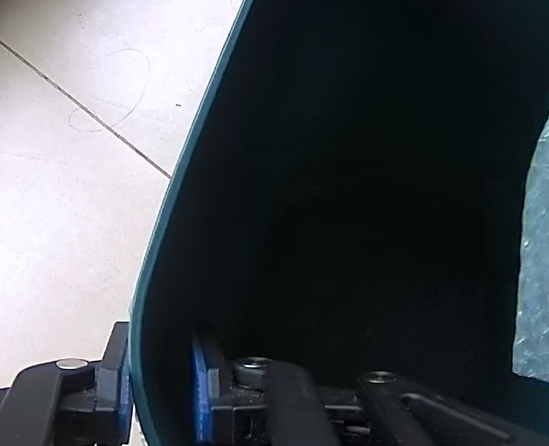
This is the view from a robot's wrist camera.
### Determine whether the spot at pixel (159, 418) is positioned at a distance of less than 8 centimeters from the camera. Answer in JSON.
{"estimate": false}

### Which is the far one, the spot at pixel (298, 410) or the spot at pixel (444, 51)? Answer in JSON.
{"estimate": "spot at pixel (444, 51)"}

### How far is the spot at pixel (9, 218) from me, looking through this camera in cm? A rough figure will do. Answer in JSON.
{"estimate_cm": 41}

